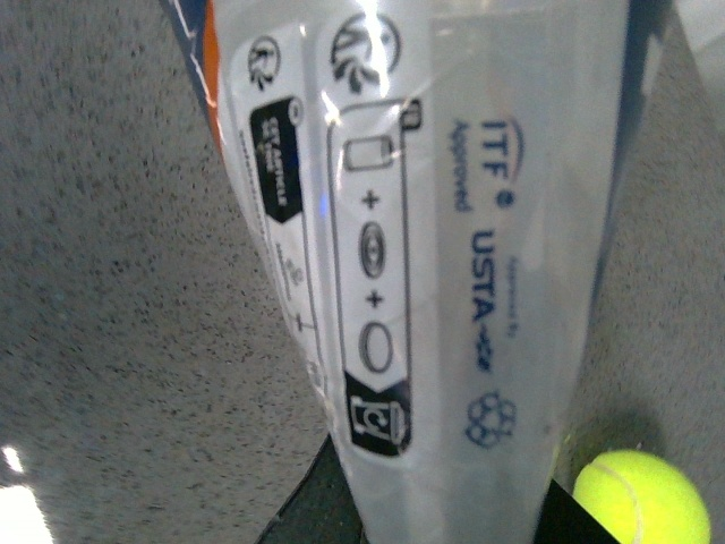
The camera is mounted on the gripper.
Comparing pixel [700, 209] and pixel [517, 212], the smaller distance from the camera belongs to pixel [517, 212].
The estimated distance from pixel [74, 303] to pixel [30, 134] is 86 millimeters.
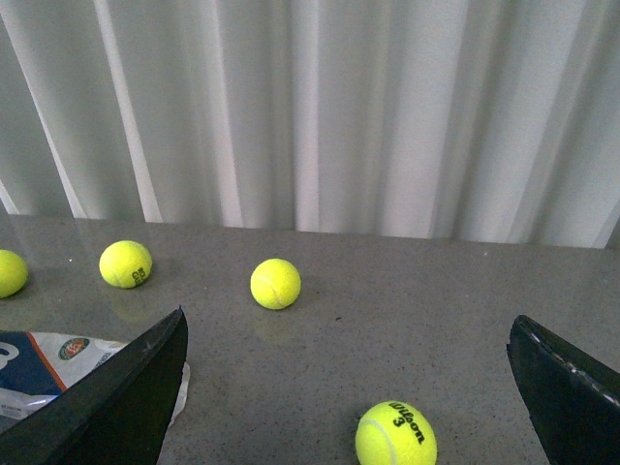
Comparing pixel [200, 113] and pixel [354, 362], the smaller distance from the camera belongs to pixel [354, 362].
The estimated distance from pixel [151, 204] to pixel [333, 232] is 348 millimeters.
